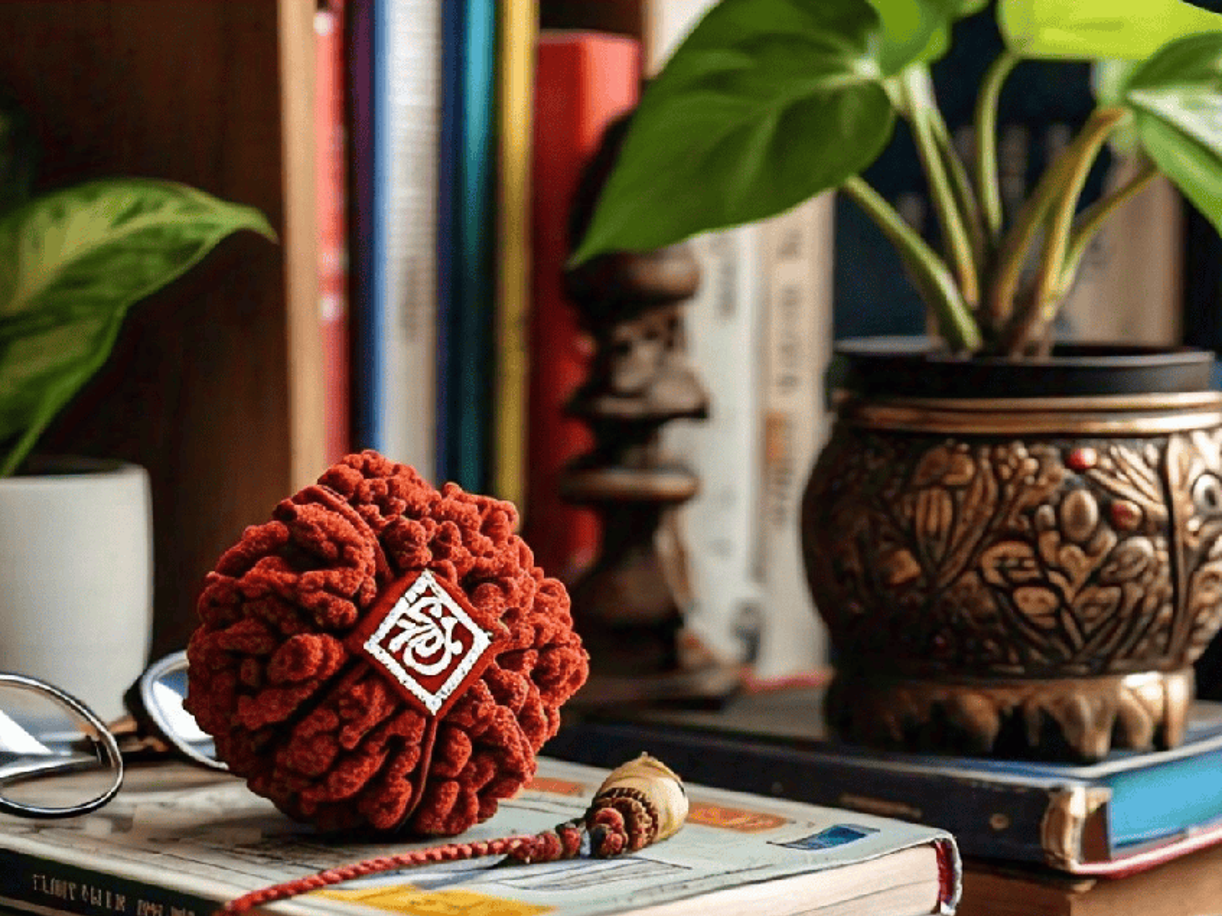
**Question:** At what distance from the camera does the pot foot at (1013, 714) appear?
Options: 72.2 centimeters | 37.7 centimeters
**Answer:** 72.2 centimeters

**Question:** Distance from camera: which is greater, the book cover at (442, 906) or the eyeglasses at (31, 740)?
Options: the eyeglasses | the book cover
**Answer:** the eyeglasses

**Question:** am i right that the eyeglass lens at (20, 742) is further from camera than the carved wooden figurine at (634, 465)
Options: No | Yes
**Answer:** No

